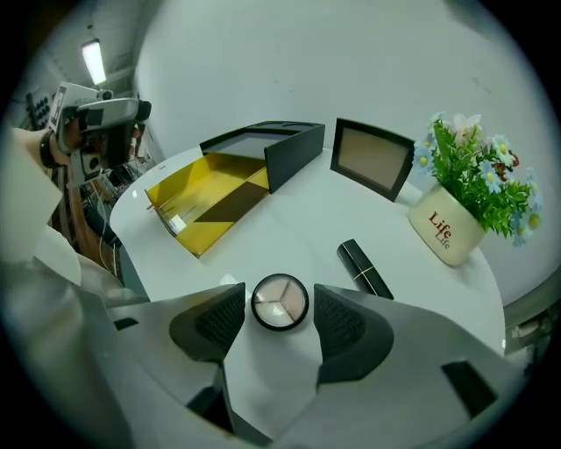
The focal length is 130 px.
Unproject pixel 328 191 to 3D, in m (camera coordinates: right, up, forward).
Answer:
(0.086, 0.056, 0.228)

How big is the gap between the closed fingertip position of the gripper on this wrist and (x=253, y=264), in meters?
0.046

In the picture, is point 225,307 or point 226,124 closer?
point 225,307

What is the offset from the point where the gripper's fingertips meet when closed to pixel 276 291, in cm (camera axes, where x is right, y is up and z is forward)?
(0.4, -0.9, 0.3)

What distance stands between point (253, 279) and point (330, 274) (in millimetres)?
82

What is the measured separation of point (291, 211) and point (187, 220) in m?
0.173

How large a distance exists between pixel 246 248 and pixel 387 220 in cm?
21.2

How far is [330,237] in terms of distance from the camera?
164mm

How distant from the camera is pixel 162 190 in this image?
221 mm

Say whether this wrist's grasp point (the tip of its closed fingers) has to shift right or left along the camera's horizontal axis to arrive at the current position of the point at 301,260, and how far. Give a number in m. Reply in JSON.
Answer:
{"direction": "right", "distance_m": 0.031}

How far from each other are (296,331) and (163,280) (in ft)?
0.562

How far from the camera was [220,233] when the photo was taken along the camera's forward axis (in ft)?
0.555

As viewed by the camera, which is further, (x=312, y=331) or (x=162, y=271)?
(x=162, y=271)

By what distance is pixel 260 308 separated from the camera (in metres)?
0.101

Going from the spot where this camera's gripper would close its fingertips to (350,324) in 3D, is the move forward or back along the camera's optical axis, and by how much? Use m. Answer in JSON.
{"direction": "back", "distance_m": 0.055}

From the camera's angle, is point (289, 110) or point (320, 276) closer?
point (320, 276)

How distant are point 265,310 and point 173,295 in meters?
0.117

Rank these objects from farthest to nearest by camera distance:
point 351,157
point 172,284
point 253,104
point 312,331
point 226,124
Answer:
point 226,124 → point 253,104 → point 351,157 → point 172,284 → point 312,331

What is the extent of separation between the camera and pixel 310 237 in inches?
6.53

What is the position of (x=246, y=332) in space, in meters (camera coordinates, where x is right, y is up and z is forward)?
(-0.031, -0.102, 0.099)

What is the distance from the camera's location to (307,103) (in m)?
0.332

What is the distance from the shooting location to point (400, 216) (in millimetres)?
178

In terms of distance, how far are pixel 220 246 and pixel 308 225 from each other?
0.120m

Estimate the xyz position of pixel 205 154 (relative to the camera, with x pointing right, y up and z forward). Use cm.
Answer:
(-18.0, 16.3, 27.4)

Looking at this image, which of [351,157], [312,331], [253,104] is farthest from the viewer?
[253,104]

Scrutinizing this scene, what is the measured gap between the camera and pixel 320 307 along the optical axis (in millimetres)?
82

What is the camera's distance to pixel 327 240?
0.527 feet
